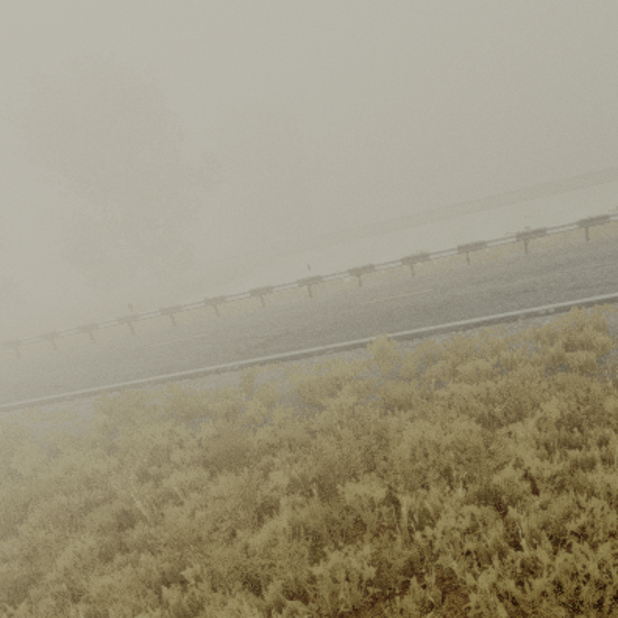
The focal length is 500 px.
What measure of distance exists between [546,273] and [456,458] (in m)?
8.80

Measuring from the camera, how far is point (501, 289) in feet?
40.9

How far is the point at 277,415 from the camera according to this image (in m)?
7.69

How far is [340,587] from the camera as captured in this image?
409cm

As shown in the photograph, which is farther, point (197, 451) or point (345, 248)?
point (345, 248)

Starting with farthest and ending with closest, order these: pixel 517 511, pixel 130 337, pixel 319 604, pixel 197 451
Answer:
1. pixel 130 337
2. pixel 197 451
3. pixel 517 511
4. pixel 319 604

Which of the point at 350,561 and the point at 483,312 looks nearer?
the point at 350,561

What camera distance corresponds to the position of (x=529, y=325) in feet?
32.7

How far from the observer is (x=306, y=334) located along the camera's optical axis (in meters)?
13.3

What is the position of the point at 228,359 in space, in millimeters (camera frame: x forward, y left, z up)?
(13029, 2019, -1364)

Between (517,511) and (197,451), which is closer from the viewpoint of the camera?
(517,511)

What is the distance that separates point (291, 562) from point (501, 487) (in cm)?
230

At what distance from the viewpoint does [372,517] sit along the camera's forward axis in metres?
5.14

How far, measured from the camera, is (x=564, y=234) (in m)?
18.4

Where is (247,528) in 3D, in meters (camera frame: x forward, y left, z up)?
(5.63, 0.70, -2.55)

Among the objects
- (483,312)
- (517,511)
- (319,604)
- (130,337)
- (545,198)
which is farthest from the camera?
(545,198)

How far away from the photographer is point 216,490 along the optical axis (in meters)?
6.14

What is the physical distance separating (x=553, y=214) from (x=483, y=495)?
3358 cm

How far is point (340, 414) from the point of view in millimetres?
7343

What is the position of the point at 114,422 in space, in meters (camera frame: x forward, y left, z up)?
(10.51, 3.96, -2.38)

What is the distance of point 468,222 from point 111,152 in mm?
28600

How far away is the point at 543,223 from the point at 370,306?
789 inches
